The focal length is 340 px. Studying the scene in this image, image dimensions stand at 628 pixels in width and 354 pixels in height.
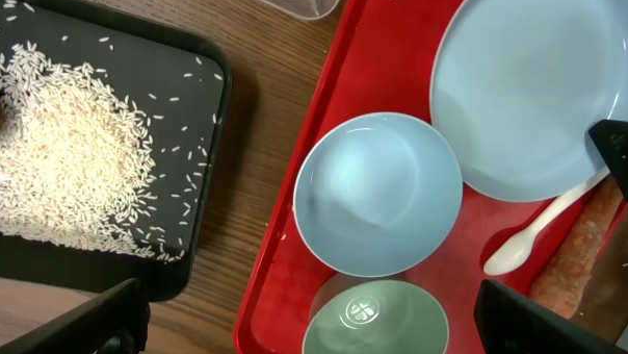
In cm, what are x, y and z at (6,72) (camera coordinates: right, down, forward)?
(-20.6, -7.0, 22.5)

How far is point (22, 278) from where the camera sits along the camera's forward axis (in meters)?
0.232

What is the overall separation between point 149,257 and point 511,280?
33.0 cm

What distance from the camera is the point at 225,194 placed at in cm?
26.8

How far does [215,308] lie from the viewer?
0.294 metres

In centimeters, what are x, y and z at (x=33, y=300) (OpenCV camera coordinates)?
(-22.8, 10.0, 27.2)

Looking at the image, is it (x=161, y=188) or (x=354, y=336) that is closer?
(x=161, y=188)

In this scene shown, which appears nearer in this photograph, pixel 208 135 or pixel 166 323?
pixel 208 135

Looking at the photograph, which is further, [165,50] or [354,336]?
[354,336]

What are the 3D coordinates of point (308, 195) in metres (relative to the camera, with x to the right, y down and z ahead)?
(-0.004, 0.014, 0.263)

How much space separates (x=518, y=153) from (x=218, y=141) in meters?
0.248

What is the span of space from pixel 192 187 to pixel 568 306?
0.338 metres

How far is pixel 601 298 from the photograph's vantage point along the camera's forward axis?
348 millimetres

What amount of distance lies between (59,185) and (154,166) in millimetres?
69

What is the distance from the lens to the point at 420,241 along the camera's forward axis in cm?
26.0

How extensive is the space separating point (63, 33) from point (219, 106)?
11.0 cm

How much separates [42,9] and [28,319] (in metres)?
0.240

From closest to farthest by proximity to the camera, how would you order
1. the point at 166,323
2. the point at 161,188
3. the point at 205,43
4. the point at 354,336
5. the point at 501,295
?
the point at 501,295 → the point at 205,43 → the point at 161,188 → the point at 166,323 → the point at 354,336

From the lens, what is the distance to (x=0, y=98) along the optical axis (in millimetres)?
228

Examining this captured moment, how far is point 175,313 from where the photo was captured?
291 millimetres

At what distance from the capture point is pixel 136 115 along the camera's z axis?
0.242 m

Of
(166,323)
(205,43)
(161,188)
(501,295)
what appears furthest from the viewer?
(166,323)

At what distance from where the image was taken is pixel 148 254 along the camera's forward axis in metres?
0.272
